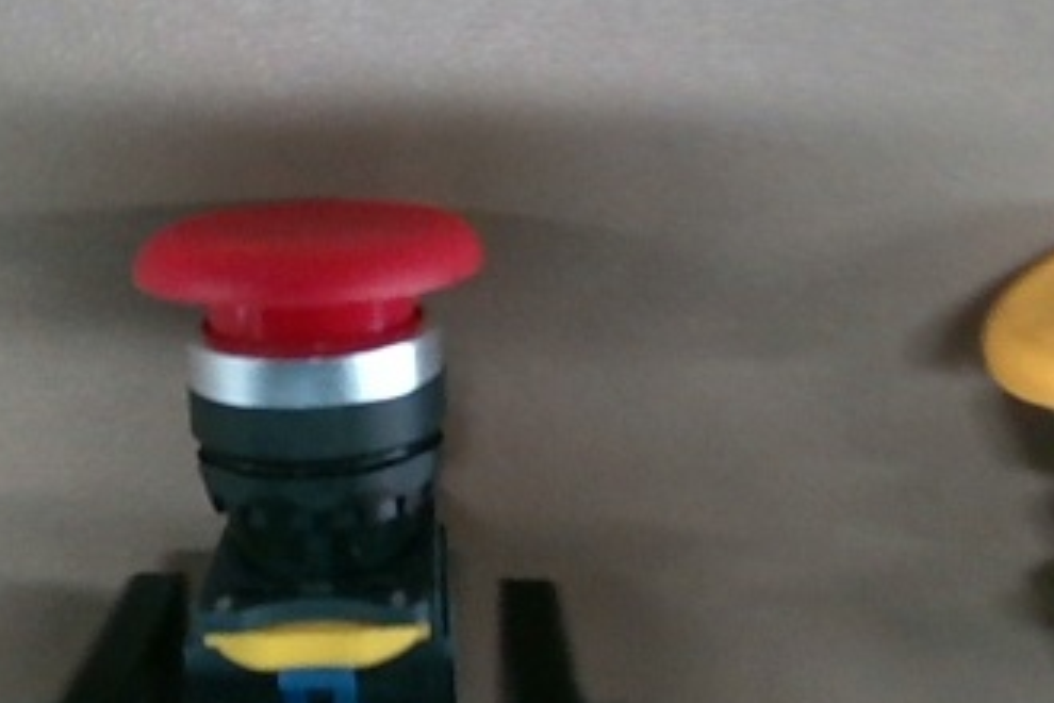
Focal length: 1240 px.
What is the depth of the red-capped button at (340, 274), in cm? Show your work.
Real size ≈ 3.7 cm
Endpoints: (149, 291), (480, 263)
Size in the image = √((480 − 149)² + (291 − 263)²) = 332 px
Depth = focal length × real size ÷ size in the image = 1240 × 3.7 ÷ 332 = 13.8 cm
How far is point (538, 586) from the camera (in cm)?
15.2
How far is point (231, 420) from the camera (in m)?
0.134
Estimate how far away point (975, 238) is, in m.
0.158
